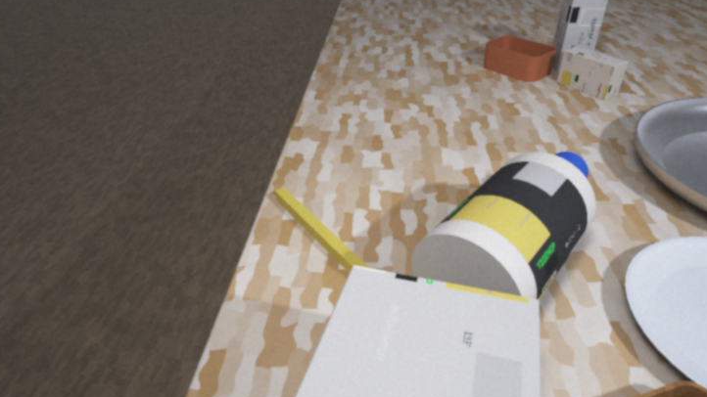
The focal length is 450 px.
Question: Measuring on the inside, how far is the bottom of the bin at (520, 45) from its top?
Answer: 3.0 cm

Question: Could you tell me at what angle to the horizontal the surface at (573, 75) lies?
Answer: 90°

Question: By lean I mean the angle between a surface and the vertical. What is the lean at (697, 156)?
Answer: 90°

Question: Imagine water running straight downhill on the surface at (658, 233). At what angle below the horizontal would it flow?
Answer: 0°

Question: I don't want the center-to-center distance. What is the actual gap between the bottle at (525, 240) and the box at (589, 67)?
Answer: 22.8 cm

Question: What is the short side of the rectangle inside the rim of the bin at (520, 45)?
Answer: 5.1 cm

